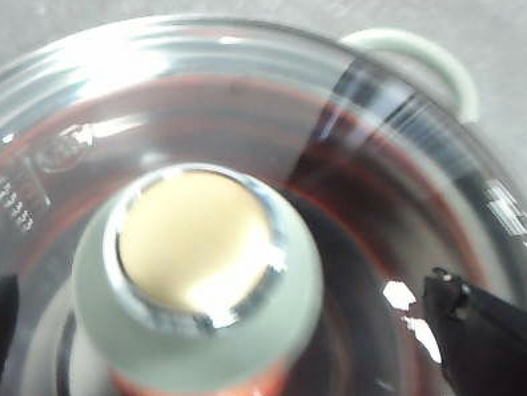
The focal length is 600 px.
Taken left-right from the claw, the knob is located 0.6 cm to the left.
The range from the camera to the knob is 14.9 cm.
